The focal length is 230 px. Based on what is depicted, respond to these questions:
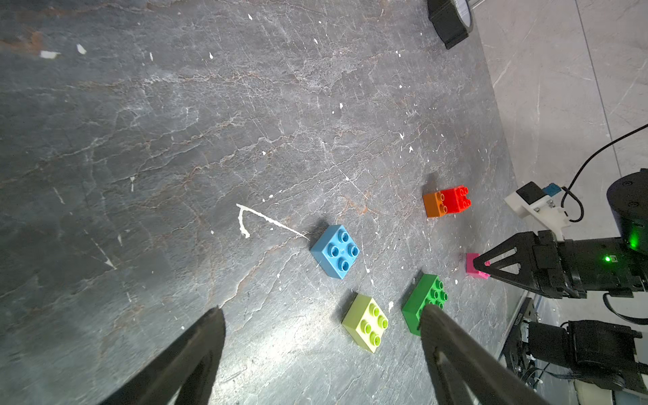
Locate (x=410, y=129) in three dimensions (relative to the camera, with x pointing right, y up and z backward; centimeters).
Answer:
(13.0, 8.8, -33.4)

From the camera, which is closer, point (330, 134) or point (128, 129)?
point (128, 129)

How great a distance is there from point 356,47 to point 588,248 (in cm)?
36.4

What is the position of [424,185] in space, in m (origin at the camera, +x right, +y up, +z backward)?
(0.149, 0.011, -0.334)

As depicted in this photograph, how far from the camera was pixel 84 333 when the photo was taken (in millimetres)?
115

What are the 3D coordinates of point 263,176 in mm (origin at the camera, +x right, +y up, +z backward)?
(-49, 13, -186)

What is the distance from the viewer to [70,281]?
0.115m

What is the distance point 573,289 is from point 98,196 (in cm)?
46.8

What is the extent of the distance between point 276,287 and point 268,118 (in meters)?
0.132

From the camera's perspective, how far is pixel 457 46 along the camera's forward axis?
0.507m

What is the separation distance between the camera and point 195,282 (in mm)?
147

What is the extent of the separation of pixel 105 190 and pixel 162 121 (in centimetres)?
5.1

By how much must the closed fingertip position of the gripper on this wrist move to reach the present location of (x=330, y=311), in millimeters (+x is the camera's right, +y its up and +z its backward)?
(7, -49, -109)

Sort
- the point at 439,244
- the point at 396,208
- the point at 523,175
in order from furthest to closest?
1. the point at 523,175
2. the point at 439,244
3. the point at 396,208

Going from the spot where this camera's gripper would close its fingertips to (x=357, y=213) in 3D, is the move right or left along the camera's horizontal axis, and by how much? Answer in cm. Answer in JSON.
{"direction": "right", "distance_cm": 3.6}

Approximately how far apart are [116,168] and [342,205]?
0.174 m

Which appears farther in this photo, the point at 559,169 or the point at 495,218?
the point at 559,169

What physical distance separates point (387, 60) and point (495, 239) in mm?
406

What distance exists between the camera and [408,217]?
0.297m

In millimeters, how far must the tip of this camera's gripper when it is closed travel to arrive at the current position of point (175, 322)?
102

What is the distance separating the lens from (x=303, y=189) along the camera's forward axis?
20.6 cm

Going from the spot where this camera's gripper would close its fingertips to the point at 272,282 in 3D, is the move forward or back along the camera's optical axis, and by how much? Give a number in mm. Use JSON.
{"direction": "forward", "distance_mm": 82}

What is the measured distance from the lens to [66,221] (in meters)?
0.117

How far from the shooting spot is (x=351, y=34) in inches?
11.11

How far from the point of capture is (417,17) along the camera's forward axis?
1.322ft

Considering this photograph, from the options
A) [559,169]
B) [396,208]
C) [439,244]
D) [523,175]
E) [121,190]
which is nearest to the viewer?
[121,190]

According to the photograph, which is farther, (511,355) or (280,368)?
(511,355)
